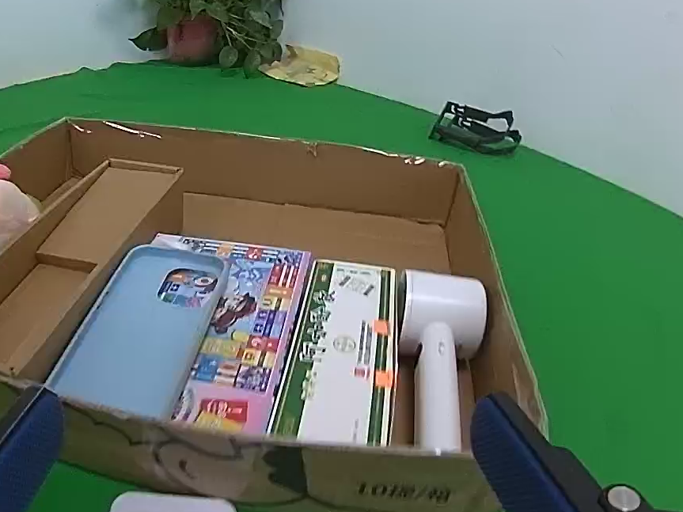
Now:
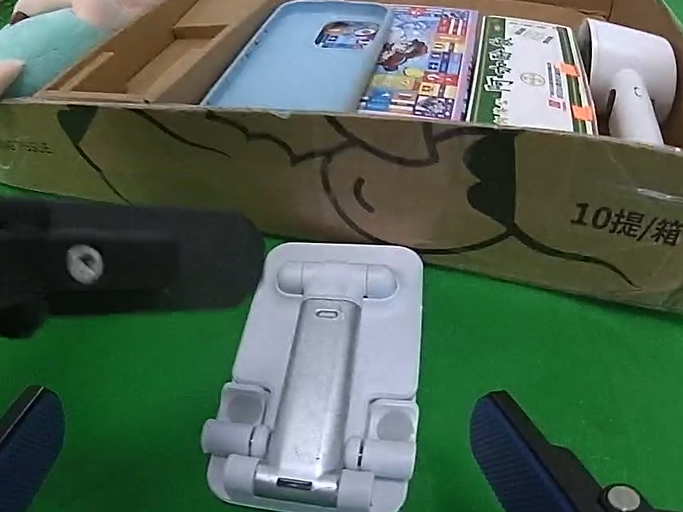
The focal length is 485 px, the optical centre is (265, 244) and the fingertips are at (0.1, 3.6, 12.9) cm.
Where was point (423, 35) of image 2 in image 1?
[255, 287]
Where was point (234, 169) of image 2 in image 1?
[85, 436]
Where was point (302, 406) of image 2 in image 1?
out of view
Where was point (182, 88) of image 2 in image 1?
[42, 356]
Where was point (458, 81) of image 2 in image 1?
[278, 346]
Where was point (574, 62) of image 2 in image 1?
[389, 317]
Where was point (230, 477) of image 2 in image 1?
out of view
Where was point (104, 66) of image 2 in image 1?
out of view
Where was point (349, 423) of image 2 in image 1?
out of view
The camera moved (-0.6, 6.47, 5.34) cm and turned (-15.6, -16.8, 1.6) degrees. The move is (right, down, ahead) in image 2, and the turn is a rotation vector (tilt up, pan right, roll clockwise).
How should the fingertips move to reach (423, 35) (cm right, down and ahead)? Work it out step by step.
Match in image 1: (255, 287)
Lens distortion: too large to triangulate
Depth ~ 26.1 cm
Right of the camera ~ 9.5 cm
Down from the camera ~ -12.6 cm
From the fingertips = (right, down, depth) - fingertips = (9.5, -12.6, 26.1) - (0.1, 3.6, 12.9) = (9.4, -16.2, 13.2) cm
Would the fingertips close on that exact spot? no
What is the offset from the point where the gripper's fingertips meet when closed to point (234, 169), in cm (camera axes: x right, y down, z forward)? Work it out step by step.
Match in image 1: (85, 436)
Lens distortion: too large to triangulate
Depth ~ 19.7 cm
Right of the camera = (x - centre x) * depth / focal length = (234 - 265) * 19.7 / 485 = -1.3 cm
Down from the camera = (y - centre y) * depth / focal length = (169 - 244) * 19.7 / 485 = -3.0 cm
From the fingertips = (right, down, depth) - fingertips = (-1.3, -3.0, 19.7) - (0.1, 3.6, 12.9) = (-1.4, -6.6, 6.8) cm
Would the fingertips close on that exact spot? no
